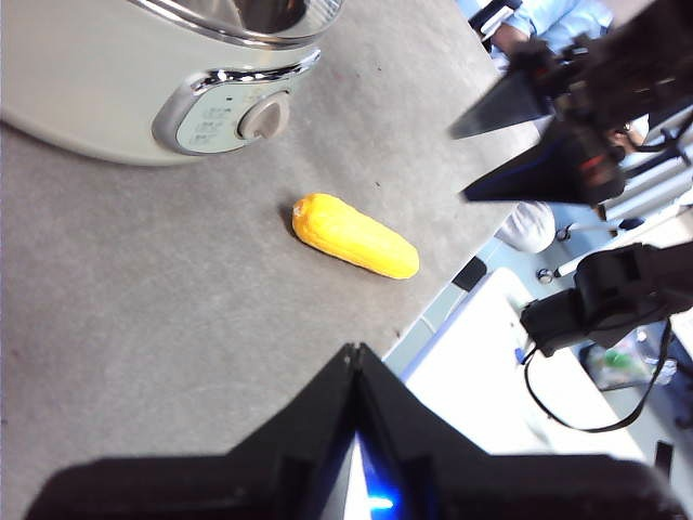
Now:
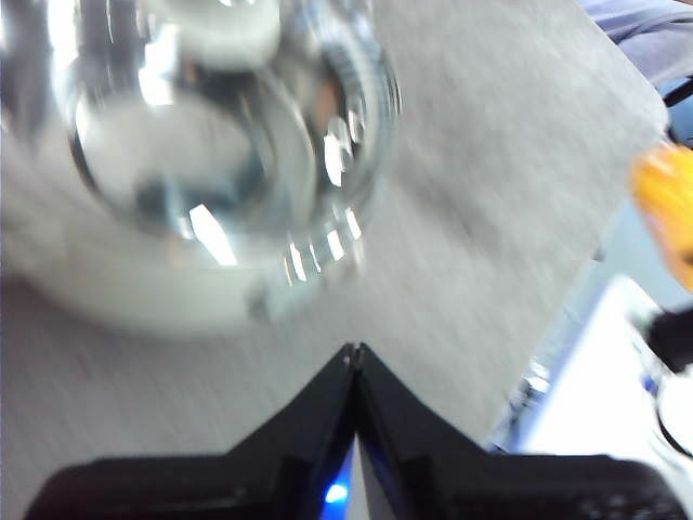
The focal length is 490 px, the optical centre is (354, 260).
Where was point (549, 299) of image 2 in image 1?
[442, 264]
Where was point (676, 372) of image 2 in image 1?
[544, 353]
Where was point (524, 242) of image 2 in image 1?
[425, 211]
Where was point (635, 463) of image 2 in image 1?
on the gripper
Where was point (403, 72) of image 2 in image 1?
[333, 40]
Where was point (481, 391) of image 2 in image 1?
[374, 322]
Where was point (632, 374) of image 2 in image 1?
[508, 346]
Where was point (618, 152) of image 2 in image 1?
hidden
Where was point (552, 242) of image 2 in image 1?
[449, 219]
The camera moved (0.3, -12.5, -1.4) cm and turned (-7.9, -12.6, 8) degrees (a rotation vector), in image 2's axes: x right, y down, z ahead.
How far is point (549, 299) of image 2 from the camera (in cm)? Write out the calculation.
In image 1: (442, 264)
Lens distortion: small
Corrected for the turn = (442, 264) rotated by (7.9, 12.6, -8) degrees = (556, 173)
Parallax in y = 173 - 299 = -126 px
Pixels from centre = 173 - 260 = -87 px
Depth = (focal length * move down - pixels from centre * move ahead) / parallax = (490 * (-12.5) - (-87) * (-1.4)) / (-126) = (-6125 - 121.8) / (-126) = -6246.8 / (-126) = 49.6 cm
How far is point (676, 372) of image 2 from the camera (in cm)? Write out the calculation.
In image 1: (544, 353)
Lens distortion: small
Corrected for the turn = (544, 353) rotated by (7.9, 12.6, -8) degrees = (686, 253)
Parallax in y = 253 - 372 = -119 px
Pixels from centre = 253 - 260 = -7 px
Depth = (focal length * move down - pixels from centre * move ahead) / parallax = (490 * (-12.5) - (-7) * (-1.4)) / (-119) = (-6125 - 9.8) / (-119) = -6134.8 / (-119) = 51.6 cm
